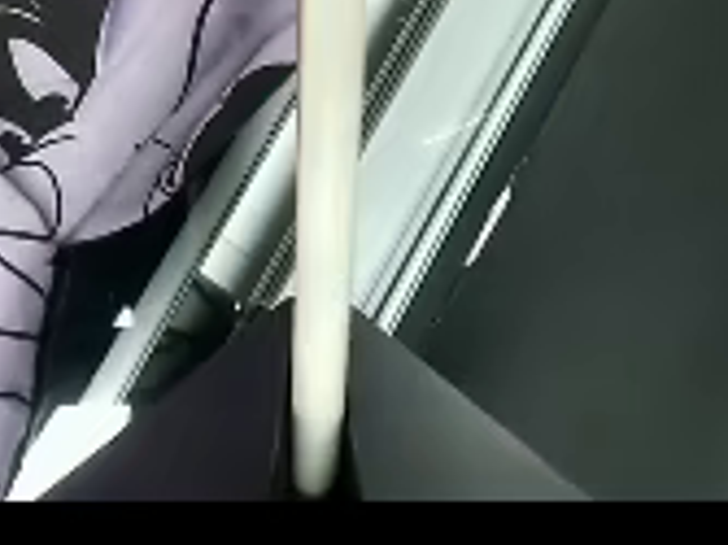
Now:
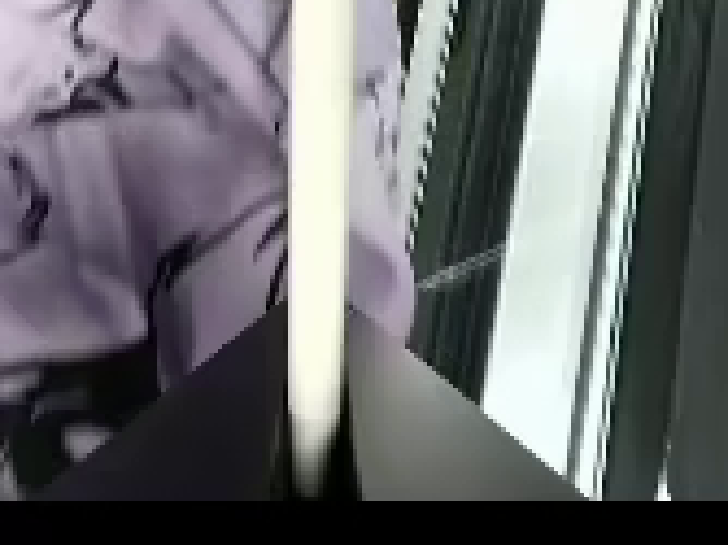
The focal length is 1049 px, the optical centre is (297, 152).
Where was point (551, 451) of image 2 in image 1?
[414, 202]
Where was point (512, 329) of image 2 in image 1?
[416, 93]
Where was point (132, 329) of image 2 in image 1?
out of view
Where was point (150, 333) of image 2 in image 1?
out of view
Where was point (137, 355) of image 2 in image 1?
out of view
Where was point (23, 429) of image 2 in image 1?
out of view
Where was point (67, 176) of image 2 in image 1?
out of view
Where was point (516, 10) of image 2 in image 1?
out of view
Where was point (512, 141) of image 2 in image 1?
out of view
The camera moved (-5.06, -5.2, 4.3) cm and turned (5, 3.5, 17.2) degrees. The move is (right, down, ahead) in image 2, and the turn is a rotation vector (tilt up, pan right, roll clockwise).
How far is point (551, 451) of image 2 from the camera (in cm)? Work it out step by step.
Same point in image 1: (414, 202)
Lens distortion: small
Without the rotation = (414, 202) rotated by (-5, -3.5, -17.2) degrees = (374, 265)
Shift in y = 265 − 451 = -186 px
Pixels from centre = 265 − 152 = 113 px
Depth = (focal length × move down − pixels from centre × move ahead) / shift = (1049 × (-5.2) − 113 × 4.3) / (-186) = (-5454.8 − 485.9) / (-186) = -5940.7 / (-186) = 31.9 cm
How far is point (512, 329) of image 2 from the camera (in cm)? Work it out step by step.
Same point in image 1: (416, 93)
Lens distortion: small
Without the rotation = (416, 93) rotated by (-5, -3.5, -17.2) degrees = (343, 161)
Shift in x = 343 − 512 = -169 px
Pixels from centre = 343 − 297 = 46 px
Depth = (focal length × move right − pixels from centre × move ahead) / shift = (1049 × (-5.06) − 46 × 4.3) / (-169) = (-5307.94 − 197.8) / (-169) = -5505.74 / (-169) = 32.6 cm
